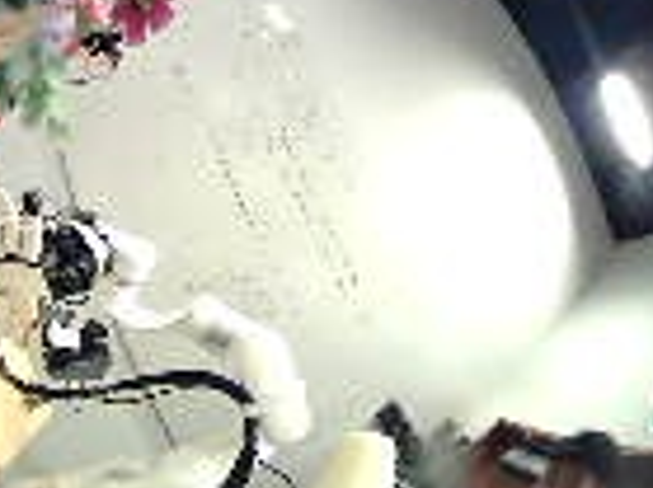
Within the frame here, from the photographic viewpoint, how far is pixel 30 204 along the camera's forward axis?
30.8cm

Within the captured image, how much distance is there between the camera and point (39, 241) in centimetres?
33.6

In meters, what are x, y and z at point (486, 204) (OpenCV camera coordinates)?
(0.778, -0.144, 1.759)

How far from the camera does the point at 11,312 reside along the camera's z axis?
0.336 meters

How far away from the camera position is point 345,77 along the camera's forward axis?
1479 mm

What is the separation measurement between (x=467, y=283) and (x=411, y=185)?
0.520 m

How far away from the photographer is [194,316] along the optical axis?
56.6 centimetres

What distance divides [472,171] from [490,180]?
13.3 cm

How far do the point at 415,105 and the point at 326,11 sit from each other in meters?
0.628

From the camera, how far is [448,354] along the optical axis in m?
1.614

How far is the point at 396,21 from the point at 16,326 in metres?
1.954

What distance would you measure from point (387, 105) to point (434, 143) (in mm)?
290

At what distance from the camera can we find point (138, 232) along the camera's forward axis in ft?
3.621

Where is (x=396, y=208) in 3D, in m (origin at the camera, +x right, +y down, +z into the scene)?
(0.292, -0.135, 1.541)

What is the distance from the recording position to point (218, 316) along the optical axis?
22.72 inches

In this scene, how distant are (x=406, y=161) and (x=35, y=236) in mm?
1467

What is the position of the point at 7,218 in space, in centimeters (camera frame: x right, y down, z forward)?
(-33.7, 0.6, 30.1)

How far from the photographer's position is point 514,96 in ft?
6.392
